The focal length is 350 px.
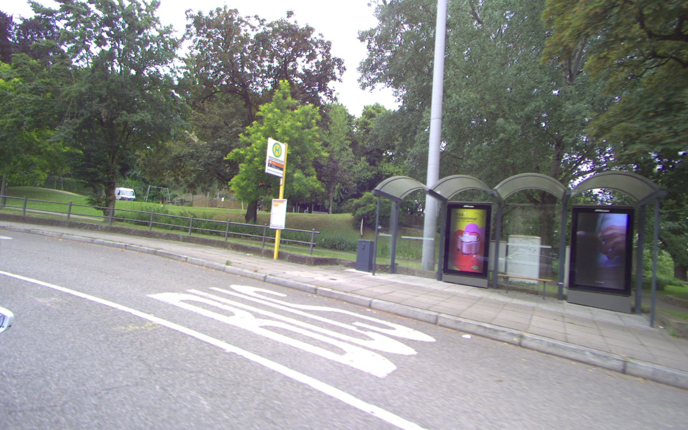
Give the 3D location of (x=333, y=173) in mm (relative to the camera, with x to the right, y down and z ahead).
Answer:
(-947, -3911, 28091)

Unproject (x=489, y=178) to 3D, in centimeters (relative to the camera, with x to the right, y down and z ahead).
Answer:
(739, -228, 1814)

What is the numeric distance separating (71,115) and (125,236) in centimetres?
599

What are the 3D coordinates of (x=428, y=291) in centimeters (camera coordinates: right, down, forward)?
(189, 145, 804)

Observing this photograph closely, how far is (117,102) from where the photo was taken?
52.9 feet

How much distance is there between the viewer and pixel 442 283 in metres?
9.71

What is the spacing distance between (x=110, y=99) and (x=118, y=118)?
0.95 meters

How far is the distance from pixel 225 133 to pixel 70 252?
16146mm

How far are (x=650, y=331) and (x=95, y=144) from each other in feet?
65.3

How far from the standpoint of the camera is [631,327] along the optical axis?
666 cm

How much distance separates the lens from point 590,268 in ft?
27.3

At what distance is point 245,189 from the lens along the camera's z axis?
1498cm

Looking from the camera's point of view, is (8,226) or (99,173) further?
(99,173)

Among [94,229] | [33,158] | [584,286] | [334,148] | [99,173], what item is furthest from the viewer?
[334,148]

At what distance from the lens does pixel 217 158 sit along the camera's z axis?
22.4m

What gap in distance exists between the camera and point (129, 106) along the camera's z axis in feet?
52.2

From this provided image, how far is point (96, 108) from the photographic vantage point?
1423cm

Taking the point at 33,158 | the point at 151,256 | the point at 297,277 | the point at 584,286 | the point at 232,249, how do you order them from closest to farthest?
1. the point at 297,277
2. the point at 584,286
3. the point at 151,256
4. the point at 232,249
5. the point at 33,158

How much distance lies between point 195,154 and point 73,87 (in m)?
10.2

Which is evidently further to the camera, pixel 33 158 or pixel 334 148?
pixel 334 148

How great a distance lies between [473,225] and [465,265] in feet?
3.57

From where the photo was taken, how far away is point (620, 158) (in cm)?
680

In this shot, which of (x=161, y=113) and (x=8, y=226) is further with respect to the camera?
(x=161, y=113)
